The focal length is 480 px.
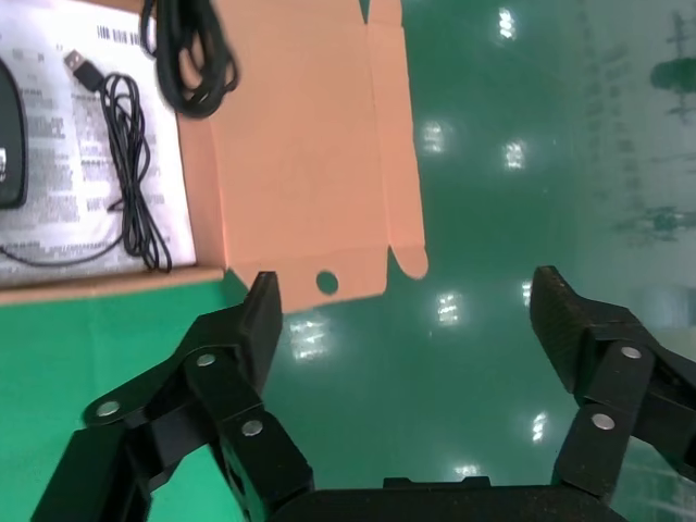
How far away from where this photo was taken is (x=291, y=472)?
0.252 ft

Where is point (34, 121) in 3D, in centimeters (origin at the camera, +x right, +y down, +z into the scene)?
(-22.4, -10.0, 35.2)

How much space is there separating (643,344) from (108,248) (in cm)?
37.4

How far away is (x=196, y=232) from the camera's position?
420mm

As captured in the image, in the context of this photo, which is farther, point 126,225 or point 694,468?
point 126,225

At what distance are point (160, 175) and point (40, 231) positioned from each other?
0.324 ft

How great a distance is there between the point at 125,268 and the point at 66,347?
73 millimetres

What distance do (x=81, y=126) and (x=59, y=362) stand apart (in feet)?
0.577

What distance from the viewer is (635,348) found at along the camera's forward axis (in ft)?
0.344

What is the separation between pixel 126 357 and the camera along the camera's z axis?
37.0cm

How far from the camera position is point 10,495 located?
32.1 cm

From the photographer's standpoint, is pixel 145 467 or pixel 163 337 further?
pixel 163 337

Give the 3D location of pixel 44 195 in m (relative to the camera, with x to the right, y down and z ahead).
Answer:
(-0.218, -0.047, 0.354)

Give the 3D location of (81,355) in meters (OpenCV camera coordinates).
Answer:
(-0.192, 0.068, 0.351)

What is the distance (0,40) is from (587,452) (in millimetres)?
427

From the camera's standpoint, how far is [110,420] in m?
0.094

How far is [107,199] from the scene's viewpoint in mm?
382

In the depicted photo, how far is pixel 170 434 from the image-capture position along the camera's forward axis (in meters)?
0.102

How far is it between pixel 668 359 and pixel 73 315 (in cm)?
36.6

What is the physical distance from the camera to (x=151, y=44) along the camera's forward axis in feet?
1.324
